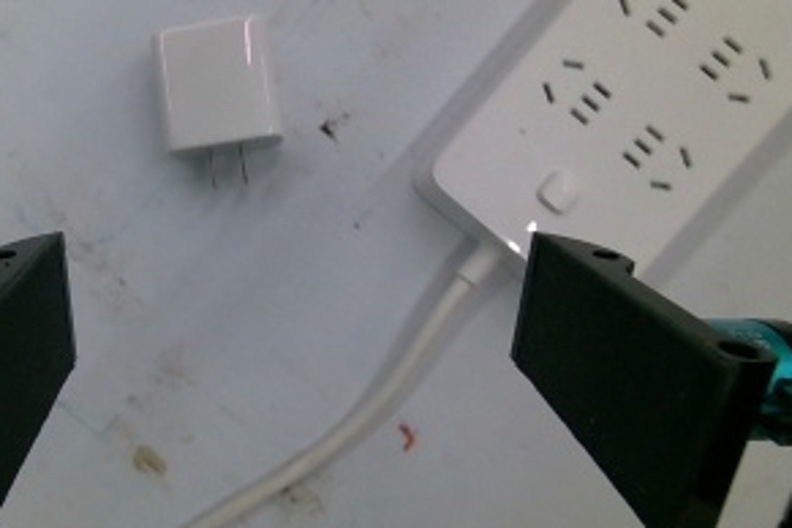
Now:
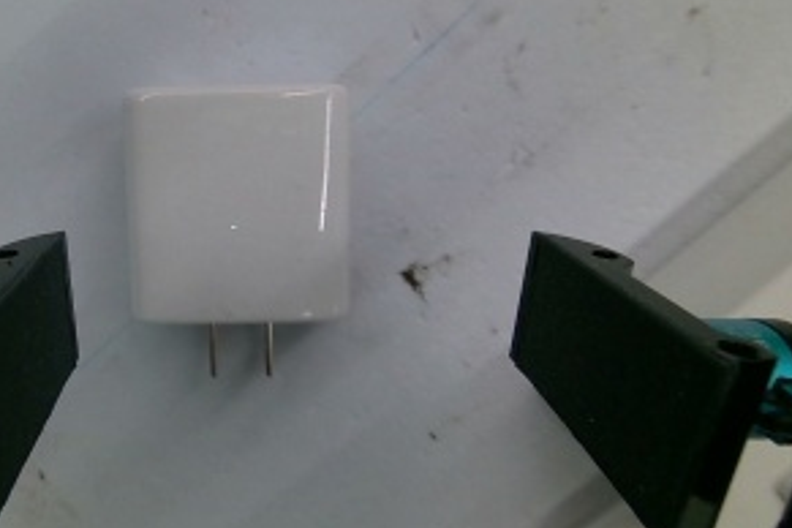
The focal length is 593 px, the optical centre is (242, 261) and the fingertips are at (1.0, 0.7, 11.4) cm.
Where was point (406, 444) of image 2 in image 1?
[341, 233]
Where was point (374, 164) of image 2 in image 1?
[295, 68]
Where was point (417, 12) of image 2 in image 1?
out of view
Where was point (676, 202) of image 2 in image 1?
[475, 64]
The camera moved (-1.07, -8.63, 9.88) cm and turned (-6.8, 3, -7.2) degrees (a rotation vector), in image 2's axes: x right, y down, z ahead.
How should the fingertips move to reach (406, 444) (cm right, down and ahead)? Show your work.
In image 1: (341, 233)
Lens distortion: small
With the camera's turn undone = (341, 233) rotated by (6.8, -3, 7.2) degrees = (317, 173)
Shift in y = 173 - 444 = -271 px
Pixels from centre = 173 - 261 = -88 px
Depth = (focal length × move down - pixels from centre × move ahead) / shift = (593 × (-8.63) - (-88) × 9.88) / (-271) = (-5117.59 - (-869.44)) / (-271) = -4248.15 / (-271) = 15.7 cm
Right of the camera = (x - centre x) × depth / focal length = (406 - 242) × 15.7 / 593 = 4.3 cm
Down from the camera = (y - centre y) × depth / focal length = (444 - 261) × 15.7 / 593 = 4.8 cm
From the fingertips = (right, down, depth) - fingertips = (4.3, 4.8, 15.7) - (1.0, 0.7, 11.4) = (3.3, 4.1, 4.3) cm
If I closed now, would that point be between the fingertips? no
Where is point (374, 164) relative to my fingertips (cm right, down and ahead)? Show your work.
In image 1: (295, 68)
Lens distortion: small
With the camera's turn undone = (295, 68) rotated by (6.8, -3, 7.2) degrees = (295, -5)
Shift in y = -5 - 164 = -169 px
Pixels from centre = -5 - 261 = -266 px
Depth = (focal length × move down - pixels from centre × move ahead) / shift = (593 × (-8.63) - (-266) × 9.88) / (-169) = (-5117.59 - (-2628.08)) / (-169) = -2489.51 / (-169) = 14.7 cm
Right of the camera = (x - centre x) × depth / focal length = (374 - 242) × 14.7 / 593 = 3.3 cm
Down from the camera = (y - centre y) × depth / focal length = (164 - 261) × 14.7 / 593 = -2.4 cm
From the fingertips = (right, down, depth) - fingertips = (3.3, -2.4, 14.7) - (1.0, 0.7, 11.4) = (2.3, -3.1, 3.3) cm
If I closed now, would that point be between the fingertips? no
